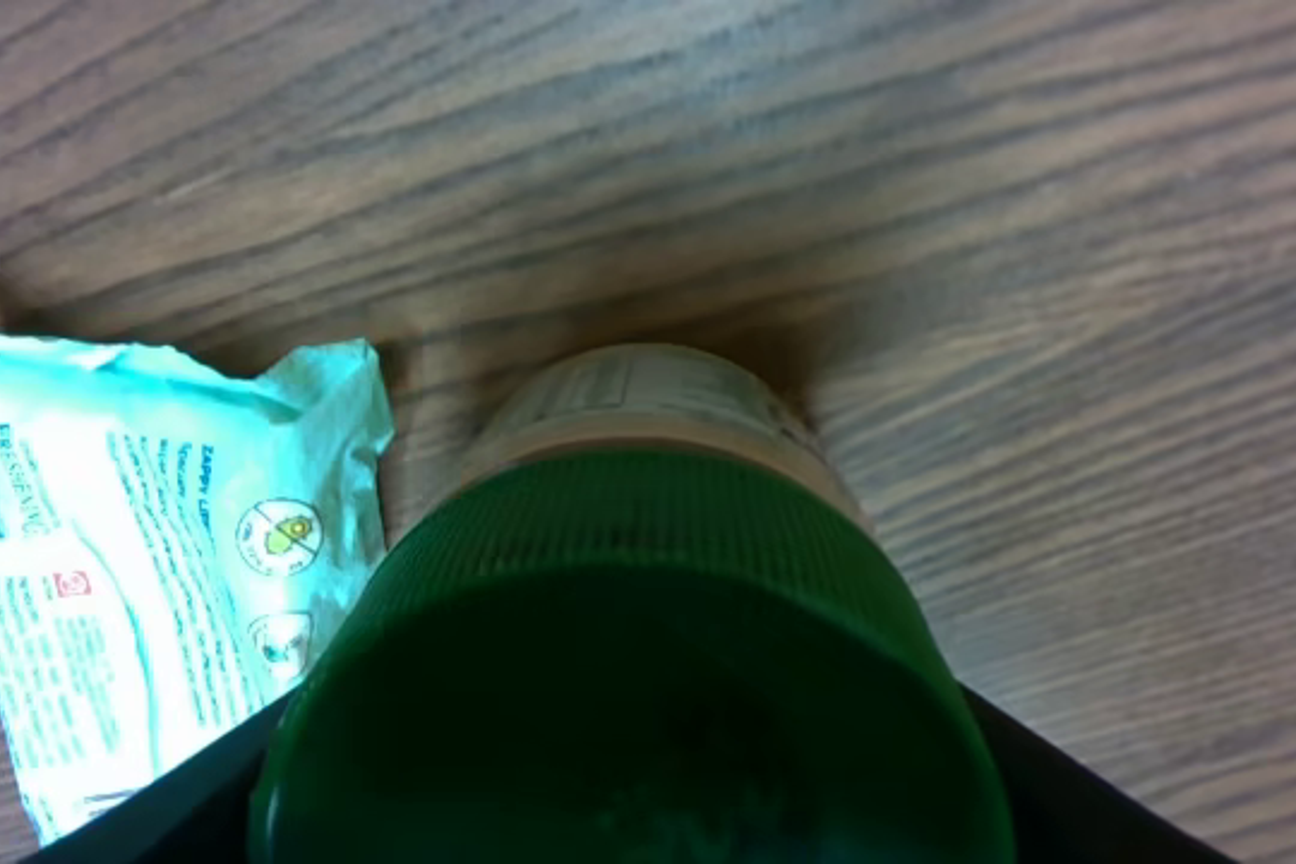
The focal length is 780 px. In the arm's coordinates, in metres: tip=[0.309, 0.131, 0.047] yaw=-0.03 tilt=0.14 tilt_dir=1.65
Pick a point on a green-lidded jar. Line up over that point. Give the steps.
Green-lidded jar: pixel (630, 680)
Spot straight below the gripper: (651, 530)
Gap right in the picture ≈ -0.001 m
Gap up in the picture ≈ 0.025 m (measured in the arm's xy plane; from this camera angle, the point appears below the landing spot)
Picture right, in the arm's axes = (cos(yaw), sin(yaw)) = (cos(-0.03), sin(-0.03)) = (1.000, -0.030)
Picture up, in the arm's axes = (-sin(yaw), cos(yaw)) = (0.030, 1.000)
Move = gap right × picture right + gap up × picture up = -0.001 × (1.000, -0.030) + 0.025 × (0.030, 1.000) = (0.000, 0.025) m
Target = tip + move = (0.309, 0.131) + (0.000, 0.025) = (0.309, 0.156) m
Length of the move = √(0.000² + 0.025²) = 0.025 m
Lined up to begin with (within 0.02 m)? 0.025 ≥ 0.02, so no
